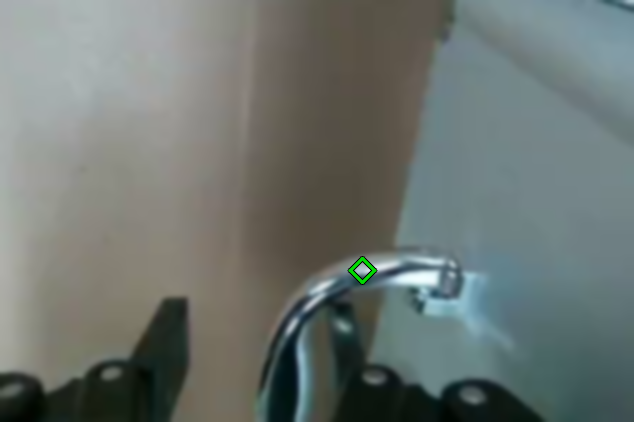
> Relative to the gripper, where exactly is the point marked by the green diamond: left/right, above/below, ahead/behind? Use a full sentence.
To touch the point marked by the green diamond, the robot must shift its gripper 0.031m right, 0.013m up and 0.010m forward.
